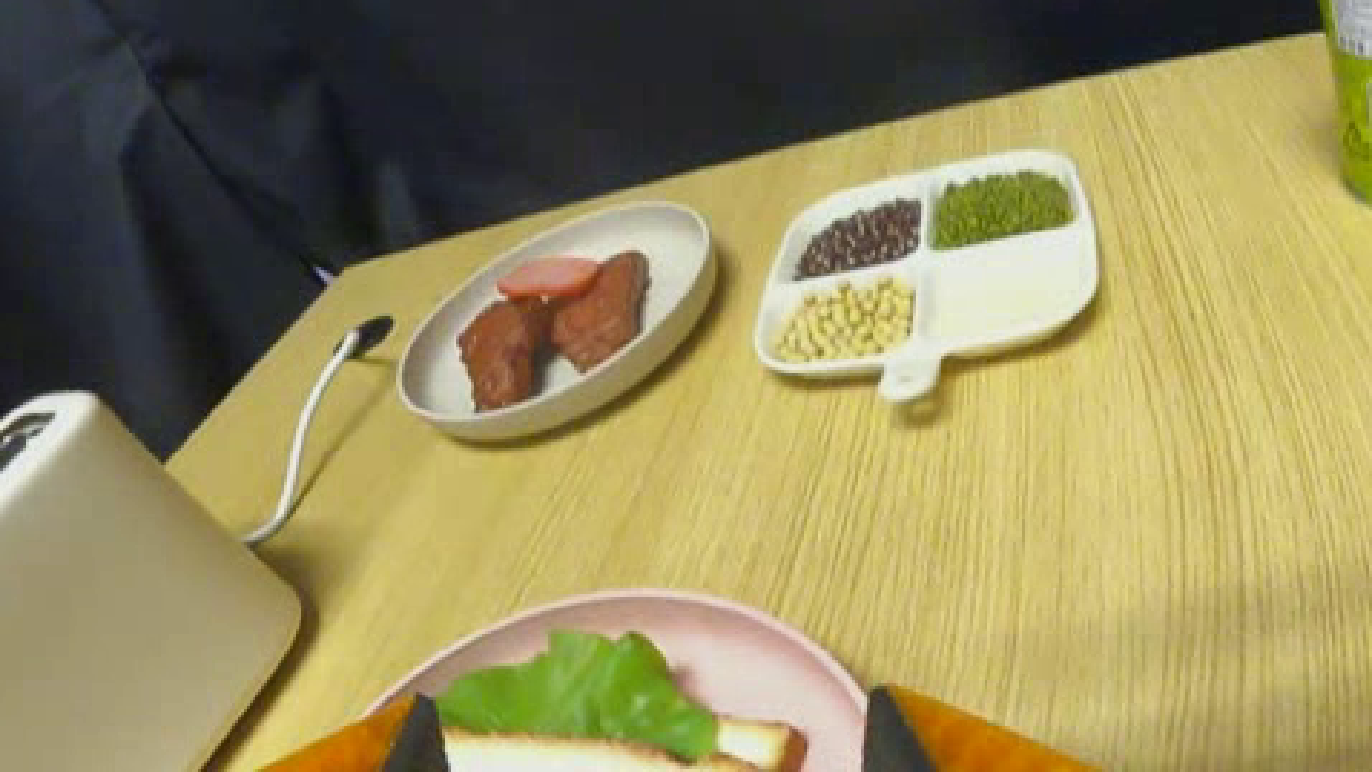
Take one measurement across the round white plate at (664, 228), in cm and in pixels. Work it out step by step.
Physical span ~ 20.7 cm
Opposite edges: (401, 398), (712, 256)
Span in the image = sqrt((712 - 401)**2 + (398 - 256)**2) = 342 px
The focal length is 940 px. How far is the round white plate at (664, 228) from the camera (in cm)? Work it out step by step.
Distance from the camera = focal length * physical span / span in the image = 940 * 20.7 / 342 = 56.9 cm
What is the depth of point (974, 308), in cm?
38.5
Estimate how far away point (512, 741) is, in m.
0.26
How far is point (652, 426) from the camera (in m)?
0.44
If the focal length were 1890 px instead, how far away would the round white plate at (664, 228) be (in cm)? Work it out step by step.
Distance from the camera = focal length * physical span / span in the image = 1890 * 20.7 / 342 = 114.4 cm
